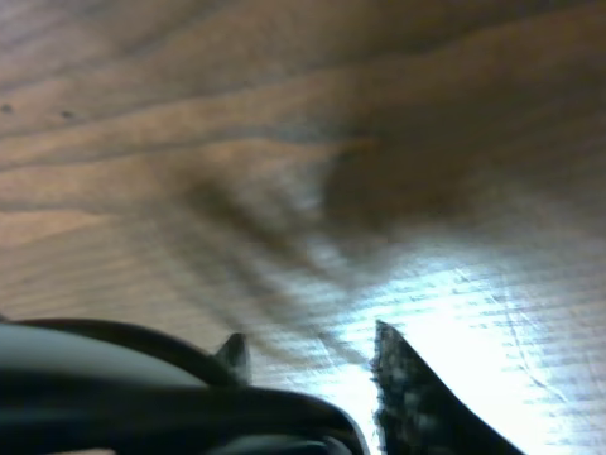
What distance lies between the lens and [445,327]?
12.8 centimetres

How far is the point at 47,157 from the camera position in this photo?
0.525 ft

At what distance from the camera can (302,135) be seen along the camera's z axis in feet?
0.417

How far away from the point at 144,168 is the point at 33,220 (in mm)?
63

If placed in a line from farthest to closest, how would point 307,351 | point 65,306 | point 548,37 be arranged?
point 65,306
point 307,351
point 548,37

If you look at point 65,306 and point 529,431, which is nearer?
point 529,431

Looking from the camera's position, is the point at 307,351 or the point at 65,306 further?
the point at 65,306

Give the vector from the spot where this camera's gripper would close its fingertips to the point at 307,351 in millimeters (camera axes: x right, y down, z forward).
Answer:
(2, 10, 50)

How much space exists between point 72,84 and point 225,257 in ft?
0.277

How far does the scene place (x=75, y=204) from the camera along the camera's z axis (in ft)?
0.529

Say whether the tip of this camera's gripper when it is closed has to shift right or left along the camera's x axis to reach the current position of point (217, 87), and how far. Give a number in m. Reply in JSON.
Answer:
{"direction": "left", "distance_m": 0.027}

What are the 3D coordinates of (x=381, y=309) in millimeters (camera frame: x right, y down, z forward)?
(26, 26, 133)

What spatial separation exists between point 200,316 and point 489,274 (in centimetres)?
10.2

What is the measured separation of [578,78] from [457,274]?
60 mm

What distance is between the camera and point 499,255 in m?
0.118

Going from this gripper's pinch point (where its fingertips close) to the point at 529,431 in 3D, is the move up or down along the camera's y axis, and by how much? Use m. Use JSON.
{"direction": "down", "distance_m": 0.030}

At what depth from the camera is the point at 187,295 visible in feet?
0.509

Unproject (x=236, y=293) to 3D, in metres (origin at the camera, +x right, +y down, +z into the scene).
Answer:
(-0.024, 0.024, 0.149)

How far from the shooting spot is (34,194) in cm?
16.7

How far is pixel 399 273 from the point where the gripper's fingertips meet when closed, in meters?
0.050

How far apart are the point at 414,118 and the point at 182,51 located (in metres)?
0.077

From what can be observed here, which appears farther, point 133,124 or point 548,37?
point 133,124

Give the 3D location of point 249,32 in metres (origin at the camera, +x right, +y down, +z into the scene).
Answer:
(-0.016, -0.060, 0.124)

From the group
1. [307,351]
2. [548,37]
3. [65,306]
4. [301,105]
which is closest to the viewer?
[548,37]

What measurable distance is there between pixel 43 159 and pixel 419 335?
0.156m

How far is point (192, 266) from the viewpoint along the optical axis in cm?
15.1

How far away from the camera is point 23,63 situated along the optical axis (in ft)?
0.501
